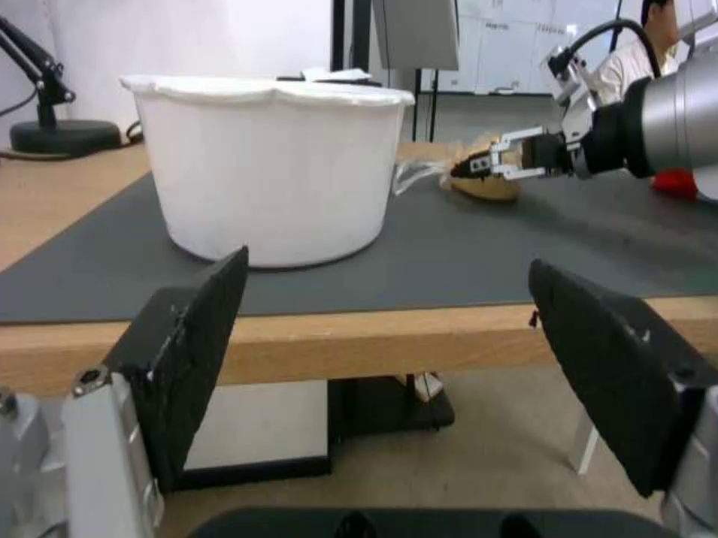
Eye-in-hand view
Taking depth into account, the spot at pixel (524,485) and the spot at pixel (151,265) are 1.197 m apart.
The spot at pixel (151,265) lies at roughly 0.269 m from the camera.
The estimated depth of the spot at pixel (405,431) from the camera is 1.247 m.
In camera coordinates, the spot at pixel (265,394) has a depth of 1.019 m.
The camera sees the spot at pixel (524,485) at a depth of 1.122 m.
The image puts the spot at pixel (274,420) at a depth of 1.046 m.
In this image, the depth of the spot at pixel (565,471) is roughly 1.170 m.
